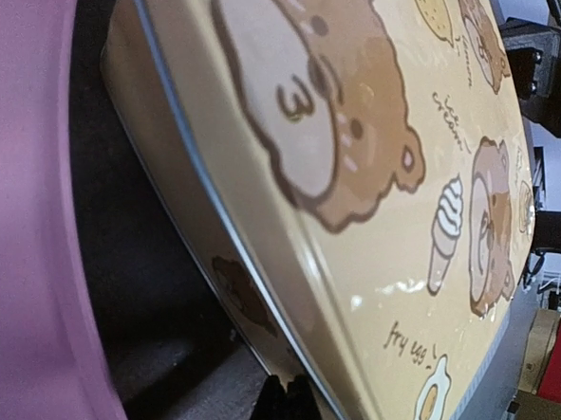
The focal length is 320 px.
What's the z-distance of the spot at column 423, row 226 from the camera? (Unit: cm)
7.6
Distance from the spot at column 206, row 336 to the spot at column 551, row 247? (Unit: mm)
475
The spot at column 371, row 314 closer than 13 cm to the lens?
yes
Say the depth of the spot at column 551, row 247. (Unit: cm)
34.0
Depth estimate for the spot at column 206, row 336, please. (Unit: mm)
102
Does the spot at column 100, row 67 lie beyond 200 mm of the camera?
no
